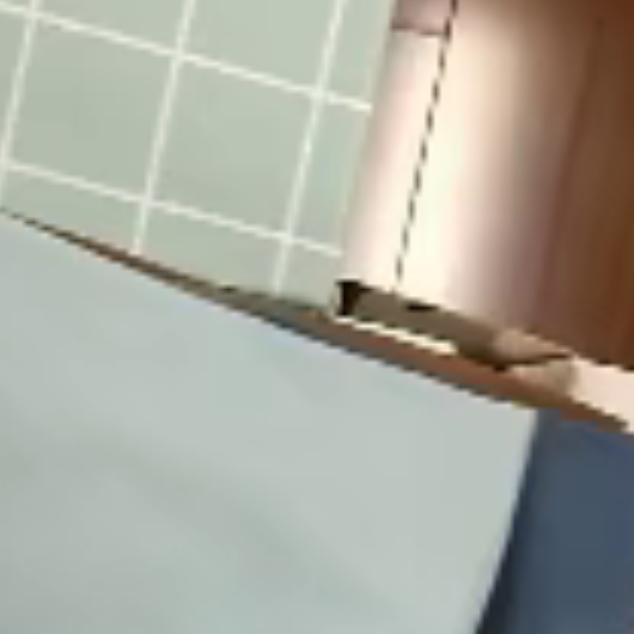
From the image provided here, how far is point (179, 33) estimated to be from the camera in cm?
49.6

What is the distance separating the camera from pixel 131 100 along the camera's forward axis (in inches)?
19.21

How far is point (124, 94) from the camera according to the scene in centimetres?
48.8

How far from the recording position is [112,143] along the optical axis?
19.04 inches

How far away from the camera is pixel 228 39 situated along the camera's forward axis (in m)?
0.501

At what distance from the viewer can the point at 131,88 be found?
48.9 cm

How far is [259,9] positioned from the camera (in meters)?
0.505

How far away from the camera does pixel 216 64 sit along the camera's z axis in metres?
0.498

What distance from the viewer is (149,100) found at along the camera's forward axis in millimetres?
490
